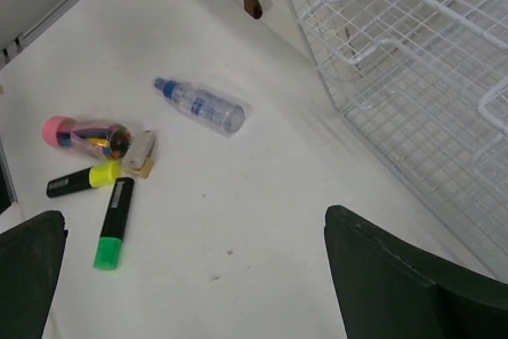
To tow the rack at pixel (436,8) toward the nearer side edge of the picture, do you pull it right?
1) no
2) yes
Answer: 2
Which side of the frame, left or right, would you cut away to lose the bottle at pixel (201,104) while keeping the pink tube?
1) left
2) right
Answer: 2
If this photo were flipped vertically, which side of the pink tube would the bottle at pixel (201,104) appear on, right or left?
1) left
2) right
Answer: 2
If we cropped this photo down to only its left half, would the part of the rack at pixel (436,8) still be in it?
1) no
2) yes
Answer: 1
